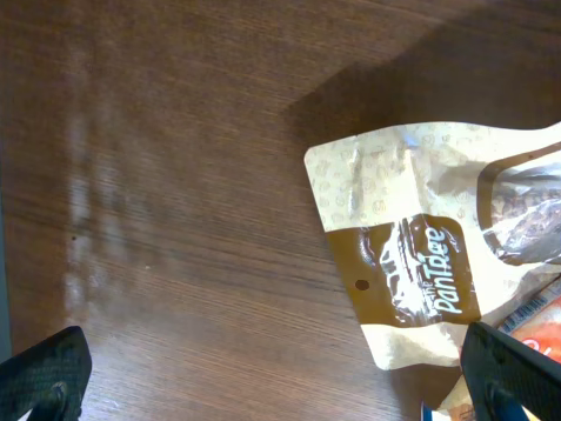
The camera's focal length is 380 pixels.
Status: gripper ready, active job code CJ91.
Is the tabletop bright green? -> No, it's brown.
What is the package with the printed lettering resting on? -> It is lying on a wooden surface.
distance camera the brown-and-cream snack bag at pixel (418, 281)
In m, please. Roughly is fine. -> 0.20m
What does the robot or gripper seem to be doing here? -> Probably picking up packaged snacks
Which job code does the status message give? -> The active job code is CJ91.
